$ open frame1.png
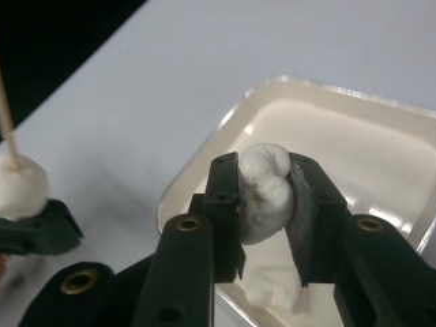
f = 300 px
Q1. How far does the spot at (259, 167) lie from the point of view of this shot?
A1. 89 millimetres

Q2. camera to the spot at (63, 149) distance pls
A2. 347 millimetres

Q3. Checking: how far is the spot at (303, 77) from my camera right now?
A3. 247 millimetres

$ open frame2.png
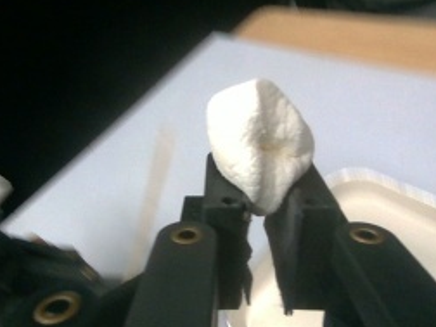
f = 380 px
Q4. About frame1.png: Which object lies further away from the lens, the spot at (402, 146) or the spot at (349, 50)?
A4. the spot at (349, 50)

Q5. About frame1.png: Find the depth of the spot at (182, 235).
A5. 65 millimetres

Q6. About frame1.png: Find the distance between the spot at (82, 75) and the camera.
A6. 439 millimetres

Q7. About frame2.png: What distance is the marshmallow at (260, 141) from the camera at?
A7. 87 millimetres

